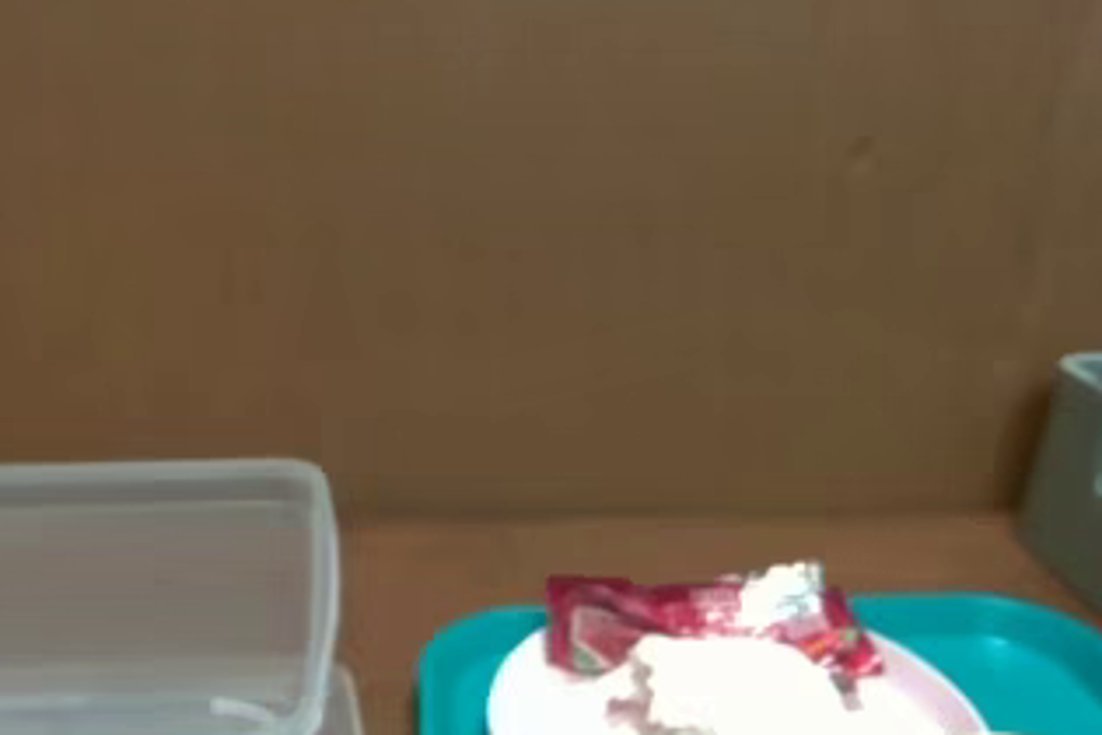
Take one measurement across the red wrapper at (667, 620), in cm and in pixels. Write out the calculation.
Actual size ≈ 13.1 cm
Endpoints: (550, 617), (857, 625)
Apparent size = sqrt((857 - 550)^2 + (625 - 617)^2) = 307 px
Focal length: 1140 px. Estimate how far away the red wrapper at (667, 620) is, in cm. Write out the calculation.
Distance = focal length * actual size / apparent size = 1140 * 13.1 / 307 = 48.6 cm
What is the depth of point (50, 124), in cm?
57.5
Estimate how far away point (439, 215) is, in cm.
59.6
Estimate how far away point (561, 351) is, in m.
0.626
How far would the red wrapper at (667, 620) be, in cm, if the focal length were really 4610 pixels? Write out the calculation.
Distance = focal length * actual size / apparent size = 4610 * 13.1 / 307 = 196.7 cm
